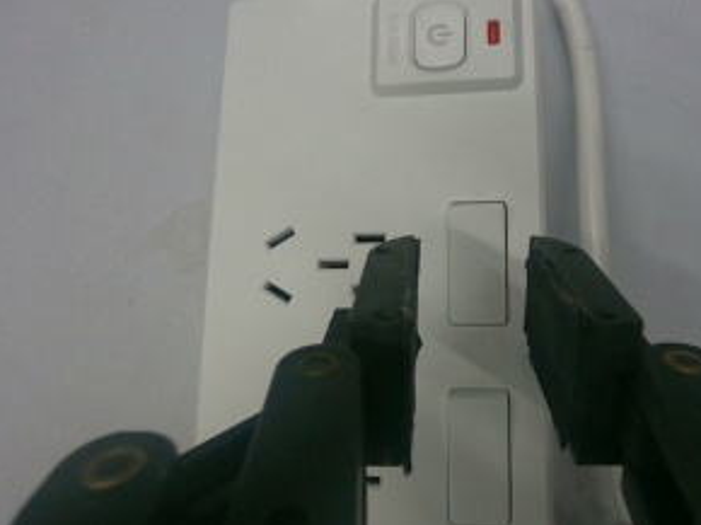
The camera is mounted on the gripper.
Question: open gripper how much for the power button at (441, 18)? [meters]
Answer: 0.013

